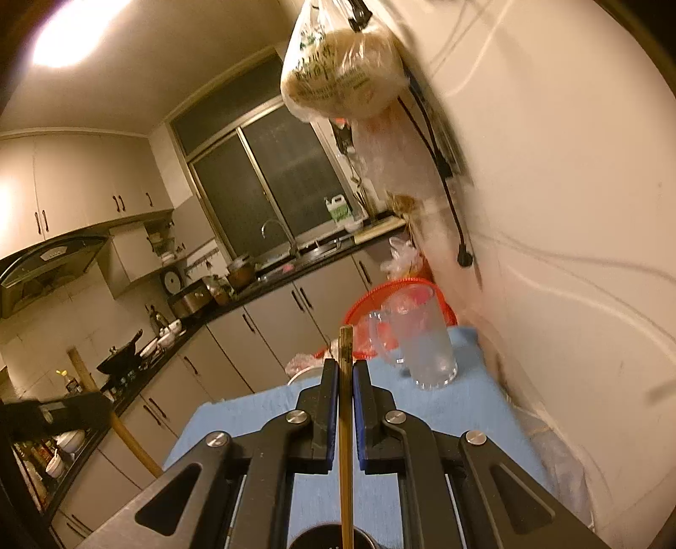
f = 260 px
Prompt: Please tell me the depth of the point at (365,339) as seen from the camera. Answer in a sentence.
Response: From the viewpoint of this photo, the point at (365,339) is 26.1 inches away.

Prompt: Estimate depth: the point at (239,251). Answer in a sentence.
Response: Seen from the camera, the point at (239,251) lies at a depth of 81.0 inches.

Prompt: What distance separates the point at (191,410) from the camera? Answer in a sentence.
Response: From the viewpoint of this photo, the point at (191,410) is 46.2 inches away.

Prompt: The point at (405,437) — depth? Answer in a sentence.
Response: Measured from the camera, the point at (405,437) is 2.8 inches away.

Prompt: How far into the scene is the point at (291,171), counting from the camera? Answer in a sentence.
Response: The distance between the lens and the point at (291,171) is 72.1 inches.

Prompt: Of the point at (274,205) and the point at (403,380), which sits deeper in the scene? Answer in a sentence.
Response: Of the point at (274,205) and the point at (403,380), the camera is farther from the point at (274,205).

